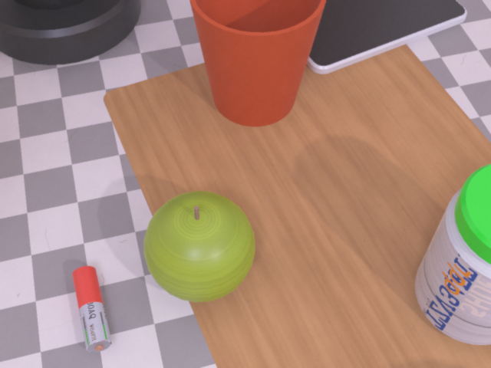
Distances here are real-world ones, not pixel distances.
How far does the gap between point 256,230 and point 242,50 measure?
0.377 ft

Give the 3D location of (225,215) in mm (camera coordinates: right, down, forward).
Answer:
(-11, 17, 362)

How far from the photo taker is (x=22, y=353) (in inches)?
14.68

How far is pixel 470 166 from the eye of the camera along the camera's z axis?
45.6 cm

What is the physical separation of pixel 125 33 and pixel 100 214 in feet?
0.550

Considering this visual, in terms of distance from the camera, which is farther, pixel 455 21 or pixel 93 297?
pixel 455 21

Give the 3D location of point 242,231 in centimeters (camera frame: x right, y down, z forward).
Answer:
(-0.2, 2.7, 36.4)

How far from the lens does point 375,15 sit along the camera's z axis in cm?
53.8

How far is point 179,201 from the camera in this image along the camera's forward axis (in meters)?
0.369

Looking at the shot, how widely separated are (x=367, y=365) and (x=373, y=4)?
0.311 m

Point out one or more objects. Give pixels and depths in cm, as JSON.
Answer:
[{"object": "cup", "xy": [255, 60], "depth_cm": 40.9}, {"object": "battery", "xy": [91, 309], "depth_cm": 37.4}]

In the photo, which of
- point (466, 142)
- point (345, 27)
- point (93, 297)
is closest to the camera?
point (93, 297)

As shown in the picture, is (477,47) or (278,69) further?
(477,47)

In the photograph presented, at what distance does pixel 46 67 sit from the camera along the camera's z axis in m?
0.510

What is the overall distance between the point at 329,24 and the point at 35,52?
23.2 centimetres

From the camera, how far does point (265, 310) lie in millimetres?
390

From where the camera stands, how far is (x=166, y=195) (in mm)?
439

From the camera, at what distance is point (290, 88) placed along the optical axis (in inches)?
17.72
